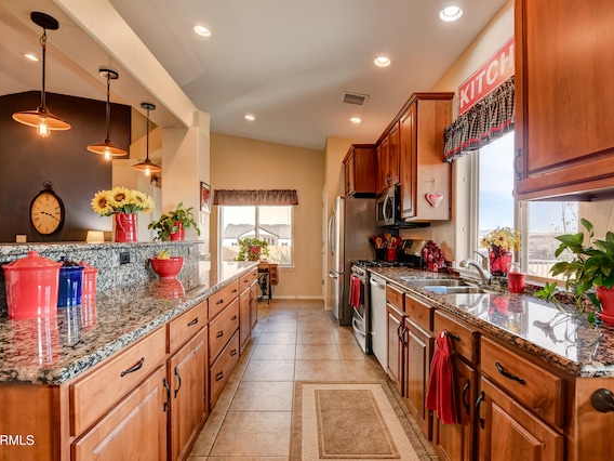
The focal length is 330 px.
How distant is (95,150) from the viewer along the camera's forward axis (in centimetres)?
334

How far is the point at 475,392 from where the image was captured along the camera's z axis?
53.8 inches

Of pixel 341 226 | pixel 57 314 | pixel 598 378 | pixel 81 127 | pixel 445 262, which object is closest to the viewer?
pixel 598 378

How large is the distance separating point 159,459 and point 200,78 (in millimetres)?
3677

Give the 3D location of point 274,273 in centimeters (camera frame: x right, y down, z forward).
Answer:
(-63, 81, 618)

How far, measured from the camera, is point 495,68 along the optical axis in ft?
7.28

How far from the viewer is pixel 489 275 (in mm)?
2108

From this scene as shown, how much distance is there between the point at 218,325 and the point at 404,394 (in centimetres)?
138

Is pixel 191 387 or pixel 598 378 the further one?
pixel 191 387

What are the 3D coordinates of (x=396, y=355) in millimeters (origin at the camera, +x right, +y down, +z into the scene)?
(665, 932, 2442)

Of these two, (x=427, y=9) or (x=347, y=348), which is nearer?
(x=427, y=9)

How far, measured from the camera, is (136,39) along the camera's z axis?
8.29ft

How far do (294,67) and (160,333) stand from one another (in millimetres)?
2880

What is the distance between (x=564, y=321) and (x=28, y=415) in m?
1.74

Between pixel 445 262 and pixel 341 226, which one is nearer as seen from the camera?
pixel 445 262

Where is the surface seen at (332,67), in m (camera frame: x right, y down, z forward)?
(0.25, -1.59, 3.20)

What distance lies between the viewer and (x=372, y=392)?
102 inches

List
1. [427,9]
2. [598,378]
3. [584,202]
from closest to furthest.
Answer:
1. [598,378]
2. [584,202]
3. [427,9]

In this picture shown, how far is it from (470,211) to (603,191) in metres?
1.42

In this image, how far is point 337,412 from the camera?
7.50 feet

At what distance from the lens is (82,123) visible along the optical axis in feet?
17.4

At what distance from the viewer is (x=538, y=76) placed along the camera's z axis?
1332mm

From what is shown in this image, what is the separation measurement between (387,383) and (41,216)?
5.62m
